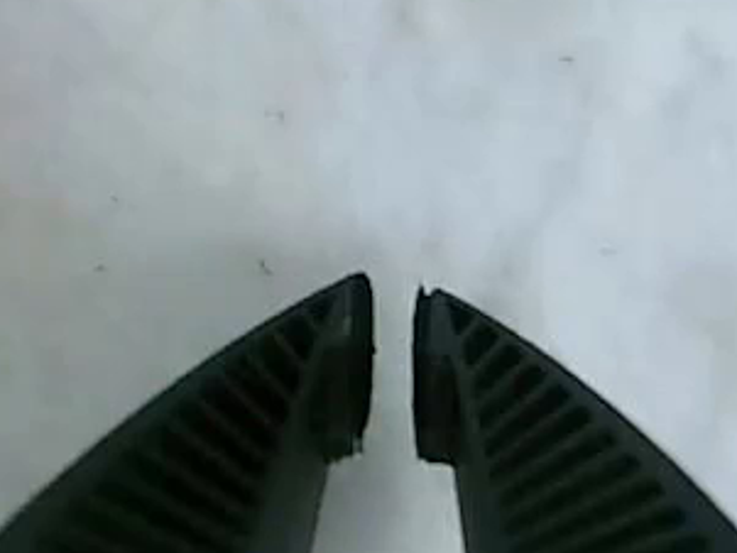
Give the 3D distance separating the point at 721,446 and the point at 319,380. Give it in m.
0.086
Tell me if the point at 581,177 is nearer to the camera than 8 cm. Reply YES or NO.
NO
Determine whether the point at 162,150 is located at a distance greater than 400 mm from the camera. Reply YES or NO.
NO
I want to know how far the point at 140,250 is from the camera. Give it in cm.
17.5
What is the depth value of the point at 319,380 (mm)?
123
